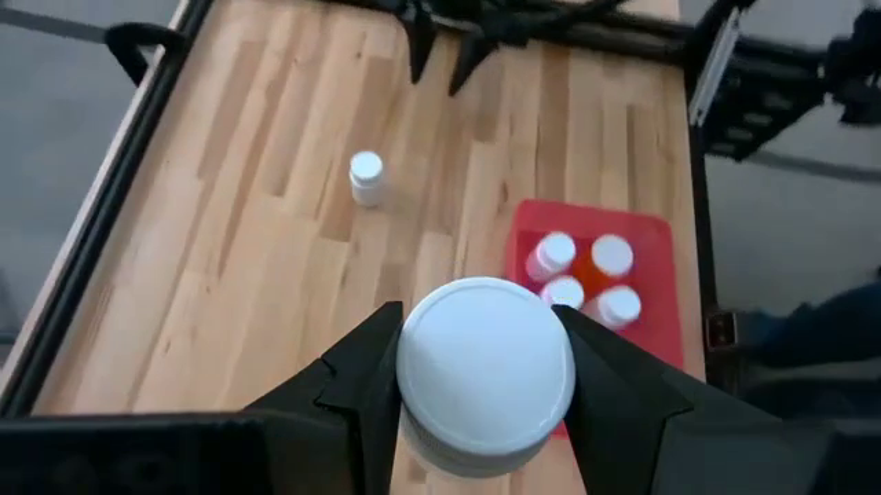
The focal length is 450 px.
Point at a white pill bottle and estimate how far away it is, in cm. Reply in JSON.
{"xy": [485, 365], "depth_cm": 8.7}
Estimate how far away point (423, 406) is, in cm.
8.3
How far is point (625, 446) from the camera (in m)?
0.072
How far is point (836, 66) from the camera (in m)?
0.650
